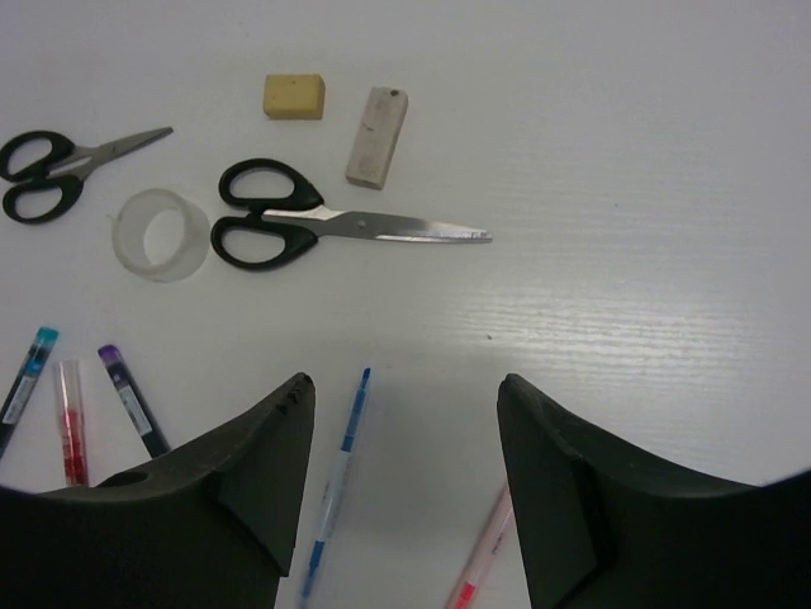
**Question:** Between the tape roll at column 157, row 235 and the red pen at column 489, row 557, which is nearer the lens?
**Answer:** The red pen.

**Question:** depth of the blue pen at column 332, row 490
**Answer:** 26 centimeters.

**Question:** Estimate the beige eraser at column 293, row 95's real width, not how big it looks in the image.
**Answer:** 3 centimeters.

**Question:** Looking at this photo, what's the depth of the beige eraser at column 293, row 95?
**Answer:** 28 centimeters.

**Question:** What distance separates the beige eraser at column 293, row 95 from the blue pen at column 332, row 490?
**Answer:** 22 centimeters.

